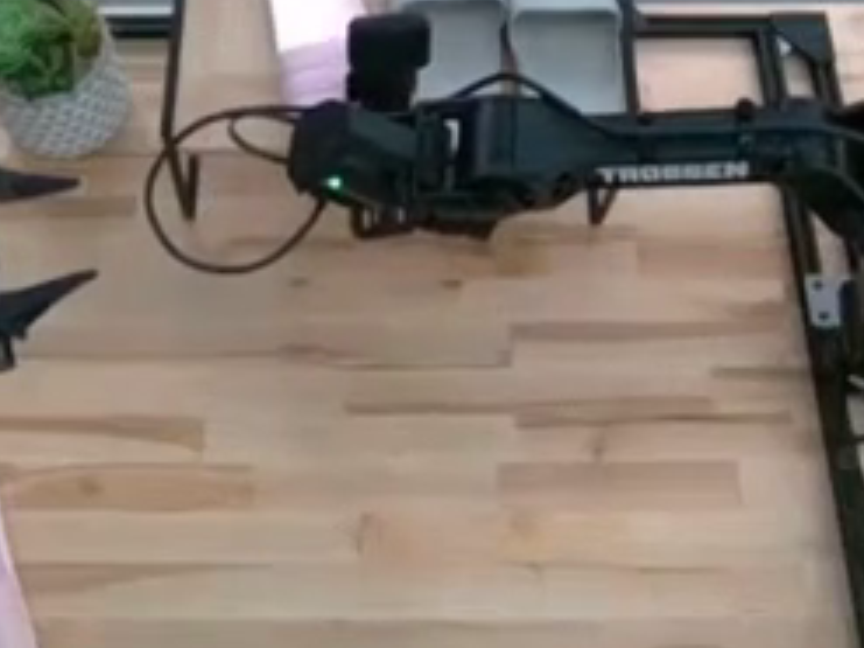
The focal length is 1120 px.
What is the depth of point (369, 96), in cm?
85.9
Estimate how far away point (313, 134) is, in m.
0.754
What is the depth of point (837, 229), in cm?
69.7
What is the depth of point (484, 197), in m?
0.715
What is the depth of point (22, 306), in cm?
81.9
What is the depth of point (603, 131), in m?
0.711
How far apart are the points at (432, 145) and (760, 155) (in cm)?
20.5
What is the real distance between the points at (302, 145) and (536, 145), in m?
0.159
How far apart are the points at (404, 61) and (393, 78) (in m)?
0.018
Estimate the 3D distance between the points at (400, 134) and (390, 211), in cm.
16.5
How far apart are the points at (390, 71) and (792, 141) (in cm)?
29.4
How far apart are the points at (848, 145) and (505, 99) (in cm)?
22.6
